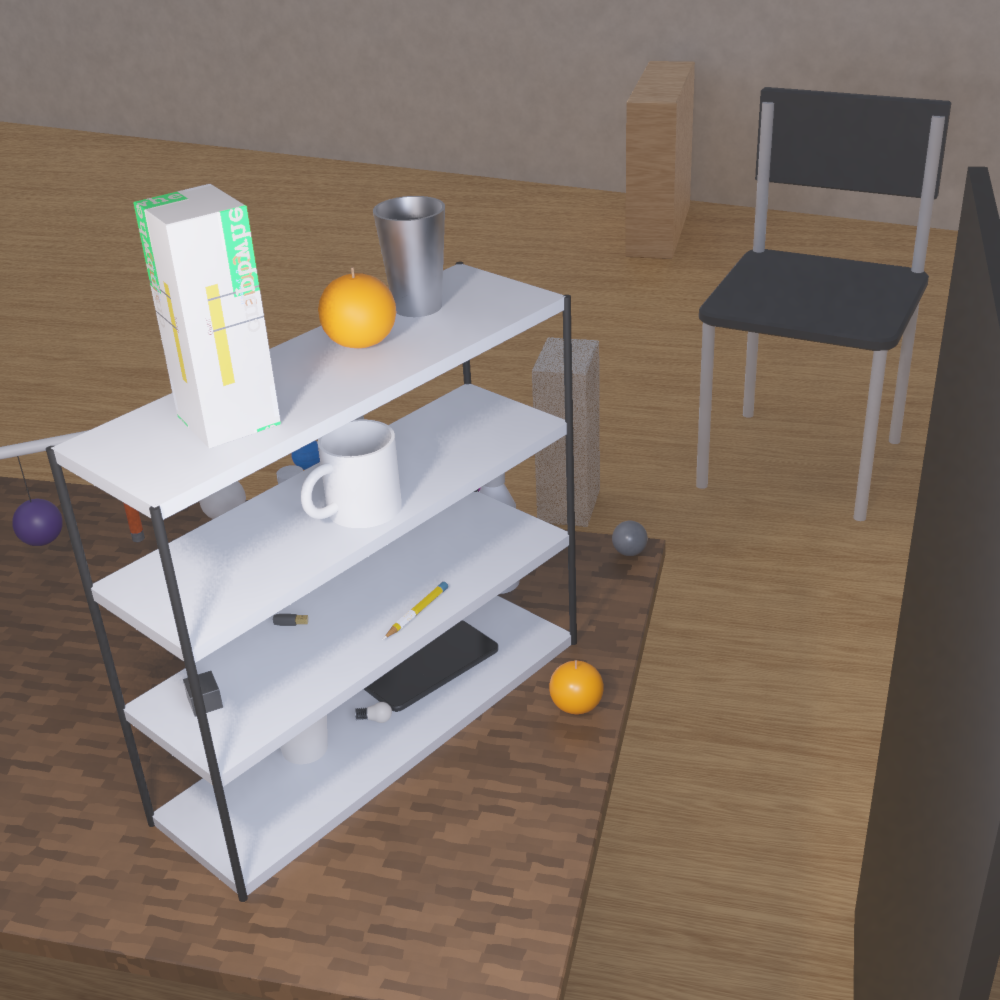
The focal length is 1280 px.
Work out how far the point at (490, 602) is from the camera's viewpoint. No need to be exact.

around 1.6 m

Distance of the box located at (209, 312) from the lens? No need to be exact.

around 1.0 m

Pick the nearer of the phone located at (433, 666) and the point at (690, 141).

the phone located at (433, 666)

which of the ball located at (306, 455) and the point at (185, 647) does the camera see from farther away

the ball located at (306, 455)

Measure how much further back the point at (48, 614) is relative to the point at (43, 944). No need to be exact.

around 0.4 m

